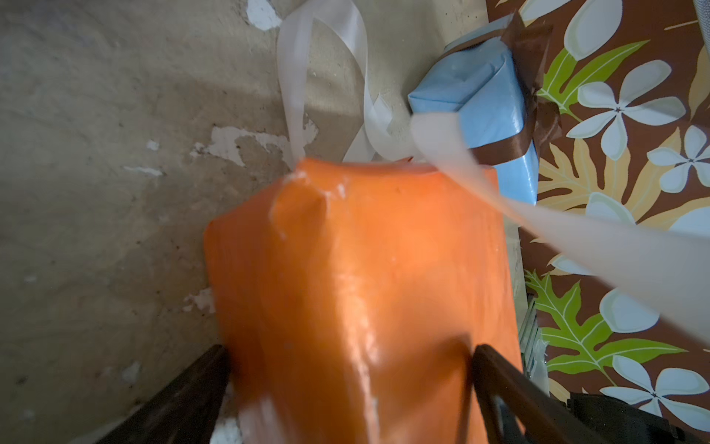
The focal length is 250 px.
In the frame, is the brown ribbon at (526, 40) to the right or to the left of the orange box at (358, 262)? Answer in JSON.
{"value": "right"}
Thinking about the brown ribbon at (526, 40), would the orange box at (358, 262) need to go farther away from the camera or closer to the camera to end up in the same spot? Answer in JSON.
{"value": "farther"}
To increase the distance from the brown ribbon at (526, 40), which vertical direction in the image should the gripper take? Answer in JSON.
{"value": "down"}
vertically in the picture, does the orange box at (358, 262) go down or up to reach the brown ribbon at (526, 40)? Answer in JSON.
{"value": "up"}
